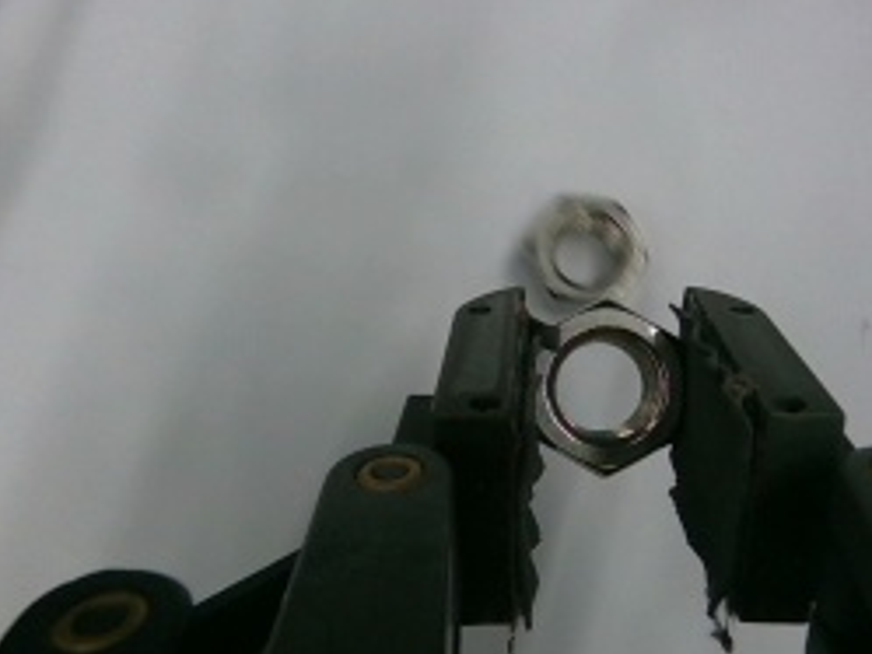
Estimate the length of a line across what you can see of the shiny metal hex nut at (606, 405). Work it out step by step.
True span ≈ 2.0 cm
Opposite edges: (593, 468), (627, 311)
Apparent span = √((627 - 593)² + (468 - 311)²) = 161 px
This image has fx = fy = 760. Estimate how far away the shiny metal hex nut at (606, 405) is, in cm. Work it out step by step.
Distance from the camera = focal length × true span / apparent span = 760 × 2.0 / 161 = 9.4 cm
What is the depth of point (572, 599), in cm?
14.5
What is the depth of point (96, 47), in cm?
15.8
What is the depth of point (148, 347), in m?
0.149
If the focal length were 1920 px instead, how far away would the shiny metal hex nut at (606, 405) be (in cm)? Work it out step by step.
Distance from the camera = focal length × true span / apparent span = 1920 × 2.0 / 161 = 23.9 cm
